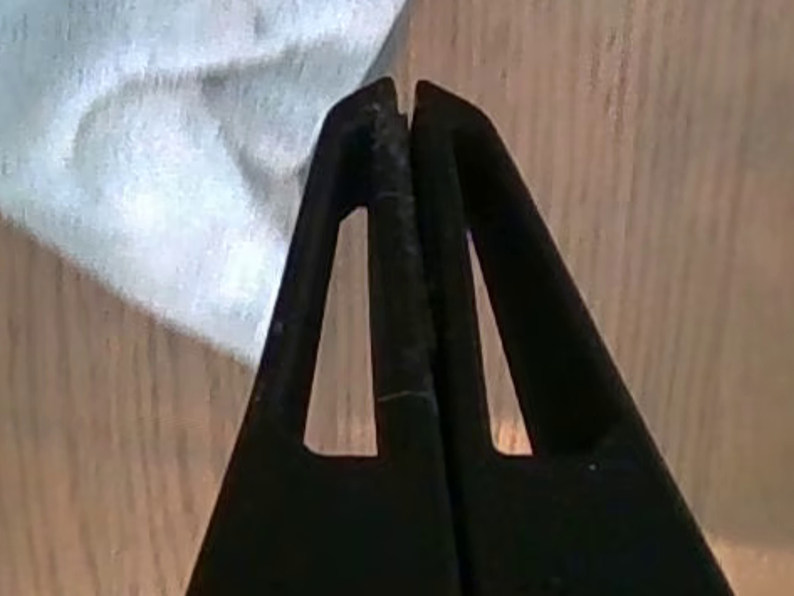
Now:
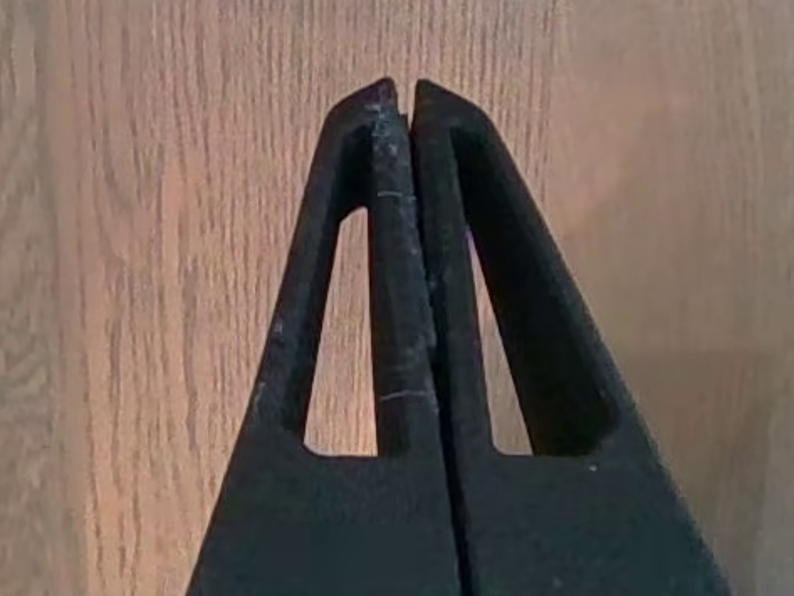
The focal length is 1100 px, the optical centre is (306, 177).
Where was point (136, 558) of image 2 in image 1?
out of view
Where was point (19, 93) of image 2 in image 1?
out of view
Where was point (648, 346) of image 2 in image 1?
out of view
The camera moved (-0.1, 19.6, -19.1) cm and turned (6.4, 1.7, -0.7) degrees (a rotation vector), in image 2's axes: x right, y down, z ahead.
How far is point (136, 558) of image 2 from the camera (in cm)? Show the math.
Match in image 1: out of view, so can't triangulate
Depth ≈ 59.4 cm
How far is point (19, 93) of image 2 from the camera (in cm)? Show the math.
Match in image 1: out of view, so can't triangulate
Depth ≈ 54.3 cm
